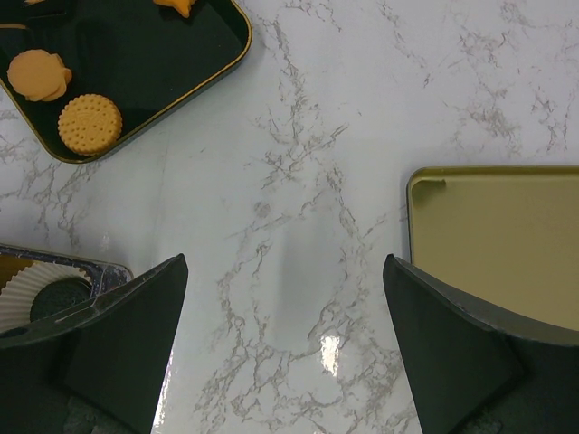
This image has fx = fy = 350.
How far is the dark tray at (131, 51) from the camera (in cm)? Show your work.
Actual size: about 18.7 cm
Edge pixels: (16, 106), (246, 18)
Size in pixels = sqrt((246 - 16)^2 + (106 - 18)^2) = 246 px
Distance from the camera = focal length * actual size / size in pixels = 350 * 18.7 / 246 = 26.6 cm
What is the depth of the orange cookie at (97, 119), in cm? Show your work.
Actual size: about 4.7 cm
Edge pixels: (63, 142), (116, 107)
Size in pixels = sqrt((116 - 63)^2 + (142 - 107)^2) = 64 px
Distance from the camera = focal length * actual size / size in pixels = 350 * 4.7 / 64 = 25.7 cm
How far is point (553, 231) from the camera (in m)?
0.268
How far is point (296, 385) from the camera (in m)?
0.253
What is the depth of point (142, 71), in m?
0.289
